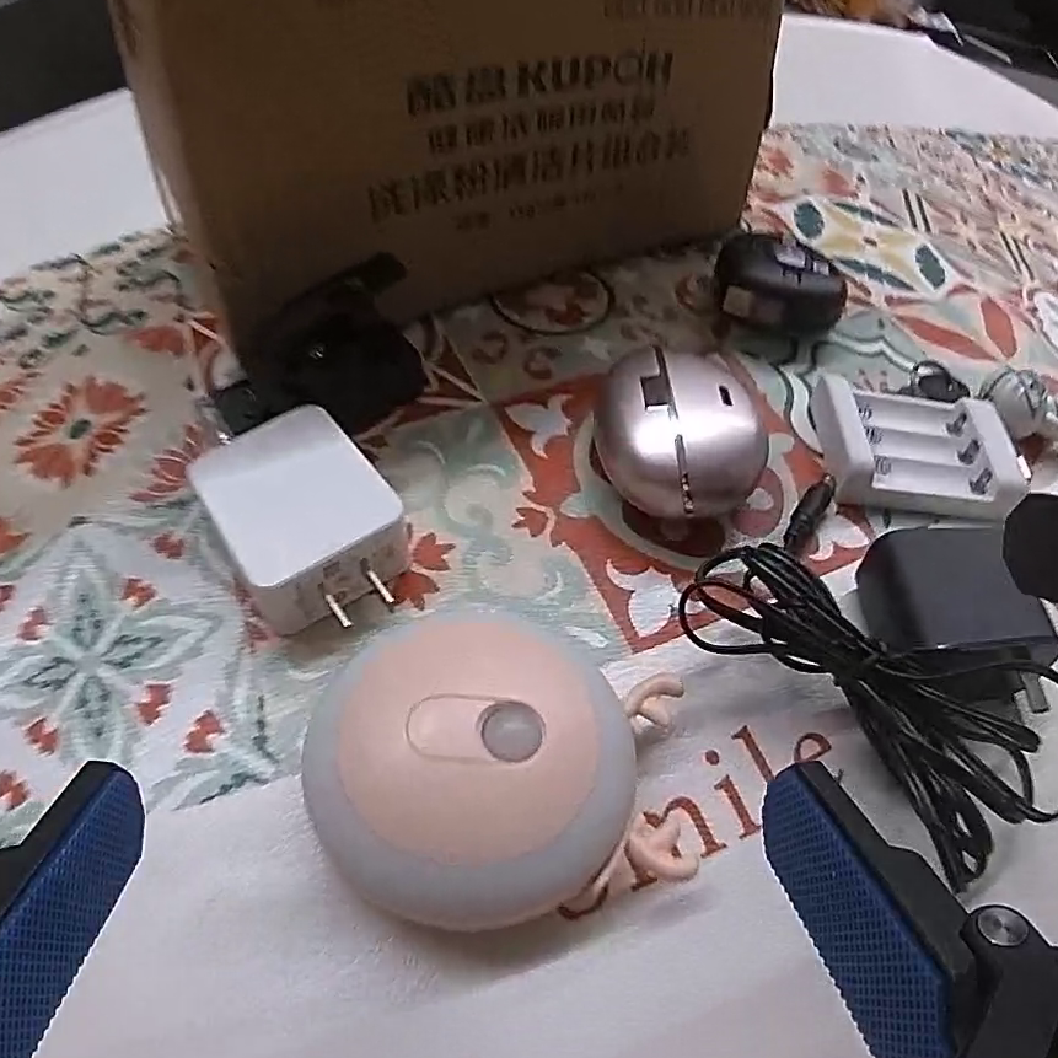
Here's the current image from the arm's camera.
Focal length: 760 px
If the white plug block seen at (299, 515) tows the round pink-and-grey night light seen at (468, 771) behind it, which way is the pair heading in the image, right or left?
Left
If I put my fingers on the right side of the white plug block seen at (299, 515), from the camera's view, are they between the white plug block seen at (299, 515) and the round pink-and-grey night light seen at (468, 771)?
Yes
